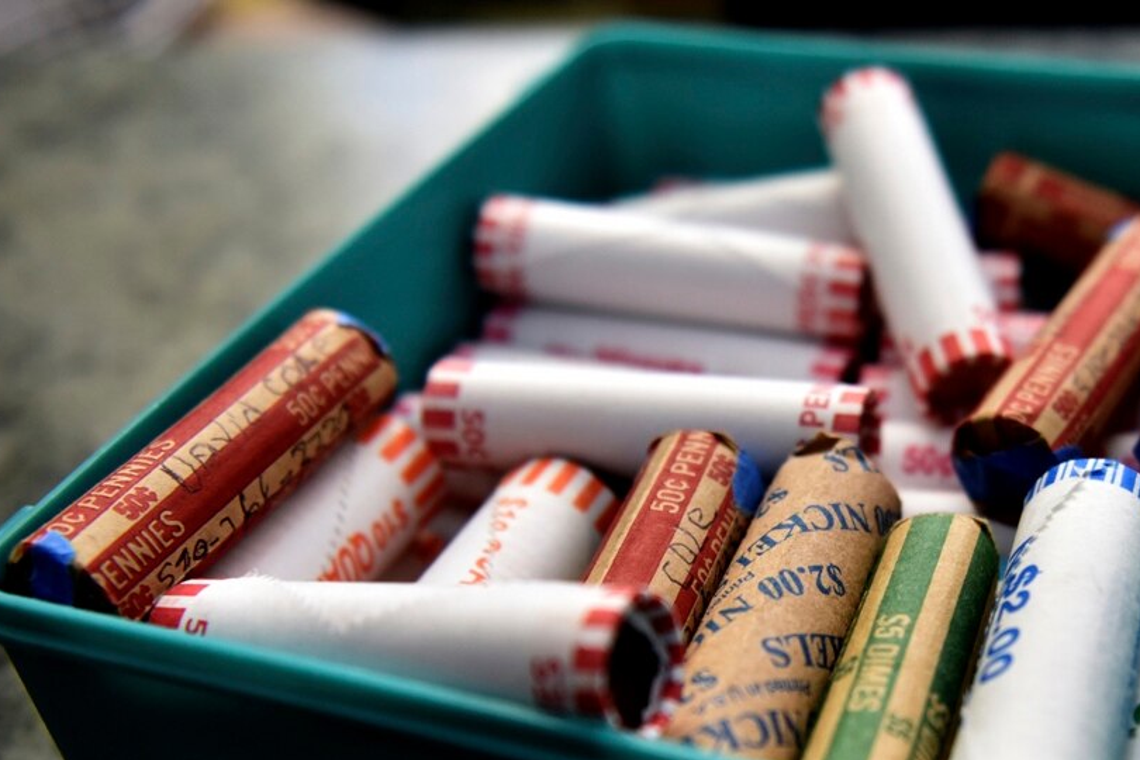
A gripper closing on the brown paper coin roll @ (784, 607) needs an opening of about 1.9 cm.
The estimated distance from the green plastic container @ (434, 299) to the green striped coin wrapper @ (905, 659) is 15.1 cm.
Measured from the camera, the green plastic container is 38.6 cm away.
